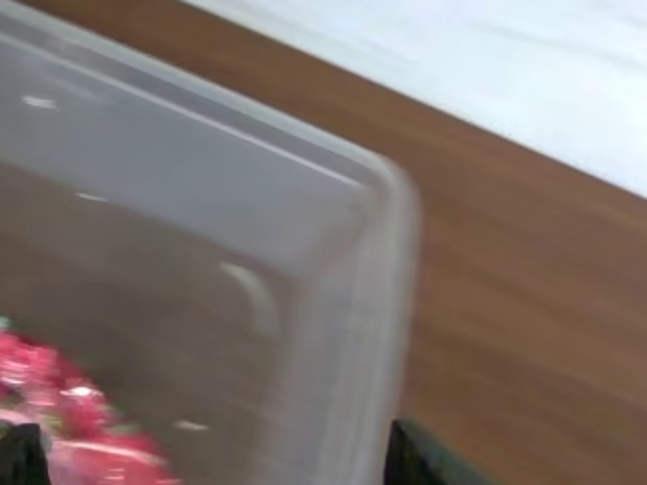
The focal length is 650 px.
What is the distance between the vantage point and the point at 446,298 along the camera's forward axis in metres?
0.369

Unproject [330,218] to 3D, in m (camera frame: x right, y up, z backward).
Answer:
(0.002, 0.011, -0.289)

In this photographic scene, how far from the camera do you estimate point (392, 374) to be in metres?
0.337

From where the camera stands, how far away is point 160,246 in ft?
1.049

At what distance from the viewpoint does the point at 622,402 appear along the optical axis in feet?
1.246

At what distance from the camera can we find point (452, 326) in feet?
1.191

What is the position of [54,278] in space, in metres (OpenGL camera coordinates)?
(-0.128, -0.017, -0.294)

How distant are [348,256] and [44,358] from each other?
0.465ft

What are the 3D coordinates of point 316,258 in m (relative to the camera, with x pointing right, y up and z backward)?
(-0.005, -0.008, -0.315)

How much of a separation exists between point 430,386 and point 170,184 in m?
0.165

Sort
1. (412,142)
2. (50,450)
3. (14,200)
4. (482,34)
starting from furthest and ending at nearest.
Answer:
1. (412,142)
2. (482,34)
3. (14,200)
4. (50,450)

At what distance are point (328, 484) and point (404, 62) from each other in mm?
255

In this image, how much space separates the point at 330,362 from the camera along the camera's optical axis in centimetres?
30.2

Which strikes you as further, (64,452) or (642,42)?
(642,42)

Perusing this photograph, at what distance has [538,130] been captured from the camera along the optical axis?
434 millimetres

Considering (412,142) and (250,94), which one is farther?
(412,142)

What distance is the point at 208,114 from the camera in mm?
262

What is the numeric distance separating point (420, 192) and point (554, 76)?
10.1 centimetres

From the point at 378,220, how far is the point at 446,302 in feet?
0.373

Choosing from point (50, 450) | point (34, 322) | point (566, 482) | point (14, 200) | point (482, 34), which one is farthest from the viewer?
point (482, 34)

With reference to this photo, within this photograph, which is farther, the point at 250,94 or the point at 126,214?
the point at 250,94

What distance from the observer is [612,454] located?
1.190 feet

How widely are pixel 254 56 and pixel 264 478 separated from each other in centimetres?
24.7
